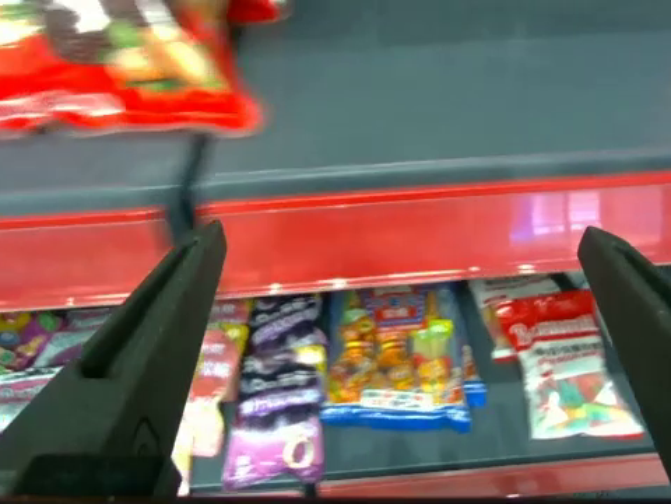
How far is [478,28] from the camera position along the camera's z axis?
0.272m

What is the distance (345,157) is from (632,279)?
119mm

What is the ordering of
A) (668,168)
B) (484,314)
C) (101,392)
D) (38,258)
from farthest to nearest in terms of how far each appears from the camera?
(484,314) → (38,258) → (668,168) → (101,392)

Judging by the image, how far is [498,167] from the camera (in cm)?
17.9

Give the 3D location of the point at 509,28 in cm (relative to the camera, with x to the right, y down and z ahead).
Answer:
(10.5, -13.4, 26.9)

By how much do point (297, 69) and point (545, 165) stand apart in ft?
0.468

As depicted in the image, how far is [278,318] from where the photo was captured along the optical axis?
0.586 m

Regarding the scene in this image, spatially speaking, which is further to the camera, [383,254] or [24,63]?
[24,63]

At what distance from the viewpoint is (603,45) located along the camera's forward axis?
0.246m

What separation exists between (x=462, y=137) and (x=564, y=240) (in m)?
0.060

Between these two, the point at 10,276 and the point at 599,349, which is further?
the point at 599,349

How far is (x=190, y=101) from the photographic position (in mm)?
216

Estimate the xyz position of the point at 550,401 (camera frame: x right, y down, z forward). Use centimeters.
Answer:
(23.0, 15.9, 47.3)

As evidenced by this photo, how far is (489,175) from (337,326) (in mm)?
384

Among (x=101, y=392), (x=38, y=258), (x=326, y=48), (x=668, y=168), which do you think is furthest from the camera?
(x=326, y=48)

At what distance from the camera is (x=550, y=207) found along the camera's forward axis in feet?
0.586

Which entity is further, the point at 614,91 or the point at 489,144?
the point at 614,91

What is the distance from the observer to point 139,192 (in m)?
0.191

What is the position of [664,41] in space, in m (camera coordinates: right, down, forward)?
(0.186, -0.119, 0.246)

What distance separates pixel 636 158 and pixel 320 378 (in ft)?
1.359

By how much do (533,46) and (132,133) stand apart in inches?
8.45

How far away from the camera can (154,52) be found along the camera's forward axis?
20.9cm

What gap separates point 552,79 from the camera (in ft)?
0.734
